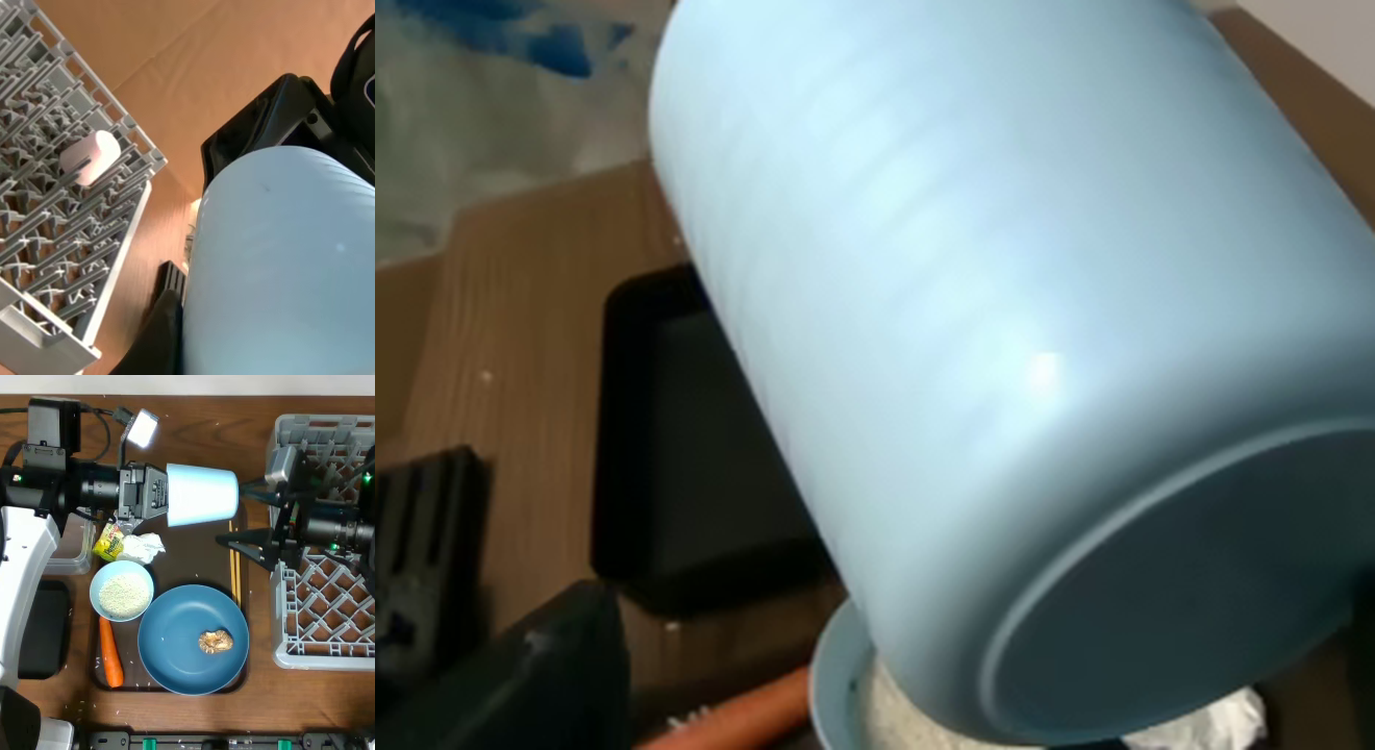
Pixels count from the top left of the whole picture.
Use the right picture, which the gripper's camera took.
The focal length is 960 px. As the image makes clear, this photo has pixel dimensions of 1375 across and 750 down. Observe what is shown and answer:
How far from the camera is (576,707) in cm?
9.0

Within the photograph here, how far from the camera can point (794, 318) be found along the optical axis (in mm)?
88

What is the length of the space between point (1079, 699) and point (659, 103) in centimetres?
8.0

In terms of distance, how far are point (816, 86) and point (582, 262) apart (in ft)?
2.533

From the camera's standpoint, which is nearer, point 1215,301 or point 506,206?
point 1215,301

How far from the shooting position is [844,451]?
81mm

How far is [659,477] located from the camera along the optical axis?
61.8cm

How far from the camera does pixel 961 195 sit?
0.079 m

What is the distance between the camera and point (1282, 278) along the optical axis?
2.74 inches

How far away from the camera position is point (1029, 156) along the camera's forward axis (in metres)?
0.078

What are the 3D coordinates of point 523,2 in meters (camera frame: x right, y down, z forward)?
(-0.300, -0.323, 0.844)

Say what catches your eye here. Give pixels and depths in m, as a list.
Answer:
- cup (1037, 289): 0.072 m

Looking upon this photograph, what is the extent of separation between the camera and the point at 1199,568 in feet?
0.254

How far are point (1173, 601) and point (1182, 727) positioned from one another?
0.391 meters

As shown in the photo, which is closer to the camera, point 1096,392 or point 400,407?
point 1096,392

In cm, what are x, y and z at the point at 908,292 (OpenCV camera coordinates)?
(0.3, -0.7, 7.8)

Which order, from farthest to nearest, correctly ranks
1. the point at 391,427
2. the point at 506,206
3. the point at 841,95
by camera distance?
the point at 506,206, the point at 391,427, the point at 841,95

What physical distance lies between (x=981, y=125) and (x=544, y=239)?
839 mm
